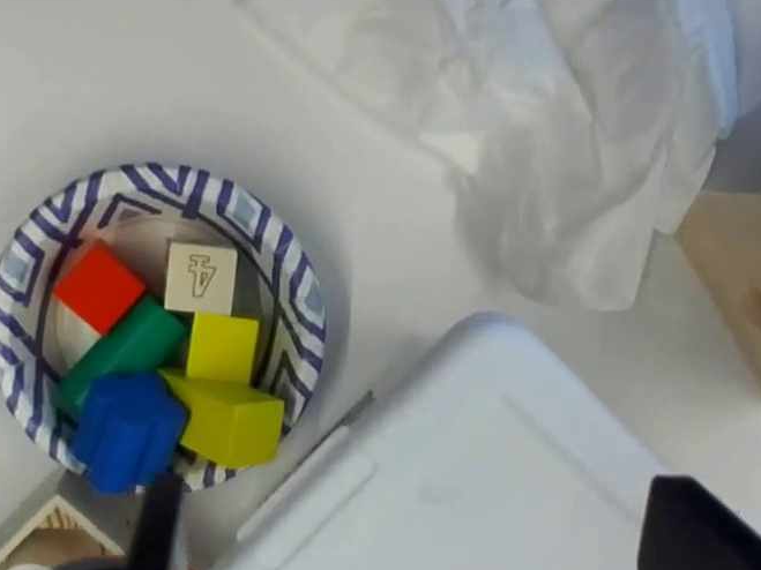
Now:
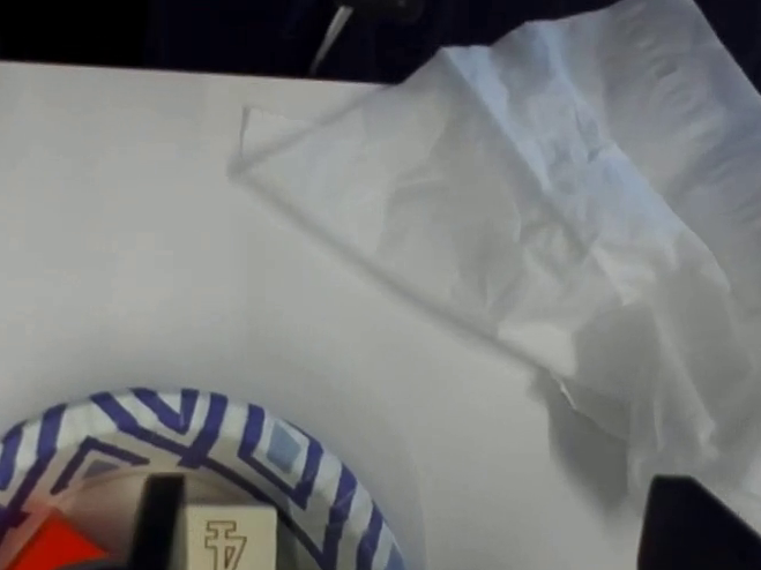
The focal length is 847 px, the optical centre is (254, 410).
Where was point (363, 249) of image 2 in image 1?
[326, 66]
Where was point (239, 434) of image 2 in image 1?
[215, 199]
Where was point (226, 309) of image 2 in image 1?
[224, 106]
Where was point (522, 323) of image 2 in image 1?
[439, 132]
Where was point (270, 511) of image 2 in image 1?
[233, 252]
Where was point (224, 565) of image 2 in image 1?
[200, 284]
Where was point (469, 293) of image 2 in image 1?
[400, 106]
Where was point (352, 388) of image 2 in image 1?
[311, 171]
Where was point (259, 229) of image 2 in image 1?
[252, 44]
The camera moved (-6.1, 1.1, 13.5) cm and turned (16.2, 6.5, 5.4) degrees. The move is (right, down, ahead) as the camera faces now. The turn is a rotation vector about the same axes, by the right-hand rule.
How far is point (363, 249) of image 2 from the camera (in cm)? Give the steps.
Same point in image 1: (326, 66)
Lens distortion: small
Without the rotation = (326, 66) rotated by (-16.2, -6.5, -5.4) degrees = (208, 322)
Disparity in x = 208 - 363 = -155 px
Pixels from centre = 208 - 254 = -46 px
Depth = (focal length * move right - pixels from centre * move ahead) / disparity = (847 * (-6.1) - (-46) * 13.5) / (-155) = (-5166.7 - (-621)) / (-155) = -4545.7 / (-155) = 29.3 cm
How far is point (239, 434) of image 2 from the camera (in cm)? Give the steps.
Same point in image 1: (215, 199)
Lens distortion: small
Without the rotation = (215, 199) rotated by (-16.2, -6.5, -5.4) degrees = (112, 451)
Disparity in x = 112 - 239 = -127 px
Pixels from centre = 112 - 254 = -142 px
Depth = (focal length * move right - pixels from centre * move ahead) / disparity = (847 * (-6.1) - (-142) * 13.5) / (-127) = (-5166.7 - (-1917)) / (-127) = -3249.7 / (-127) = 25.6 cm
